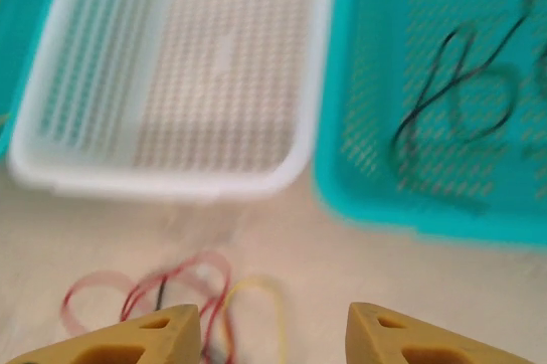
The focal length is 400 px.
Is the gripper going to be short of the white basket near (175, 85) even after moving 20 cm in the direction it points? True or false?
Answer:
True.
Is the gripper going to be short of the teal basket near (526, 178) even after moving 45 cm in the direction it points? True or false?
Answer:
False.
teleop check: sideways distance from claw to the teal basket near (526, 178) in centimetres?
Answer:
Right by 18.9 cm.
Where does the white basket near (175, 85) sit, left or right, with respect to the gripper?
Answer:
Left.
